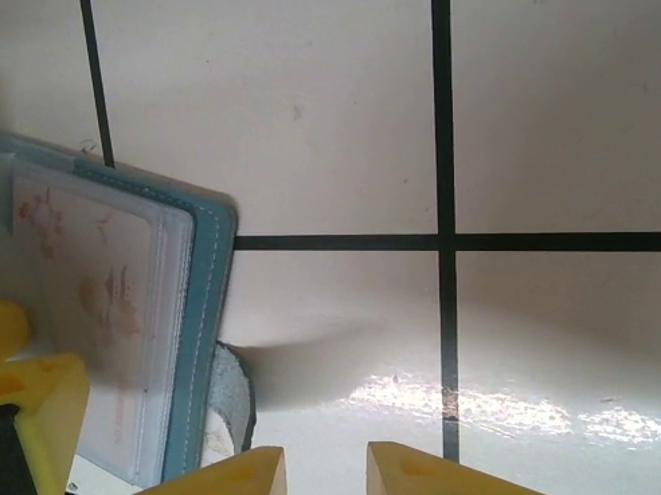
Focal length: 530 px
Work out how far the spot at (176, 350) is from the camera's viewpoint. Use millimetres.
Estimated at 152 mm.
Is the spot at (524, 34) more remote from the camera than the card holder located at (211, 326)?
No.
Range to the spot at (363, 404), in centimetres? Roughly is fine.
That's 14 cm.
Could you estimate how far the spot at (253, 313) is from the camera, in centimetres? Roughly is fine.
The spot at (253, 313) sits about 15 cm away.
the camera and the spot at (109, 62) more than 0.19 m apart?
No.
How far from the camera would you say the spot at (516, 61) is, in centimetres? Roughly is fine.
Close to 11 cm.
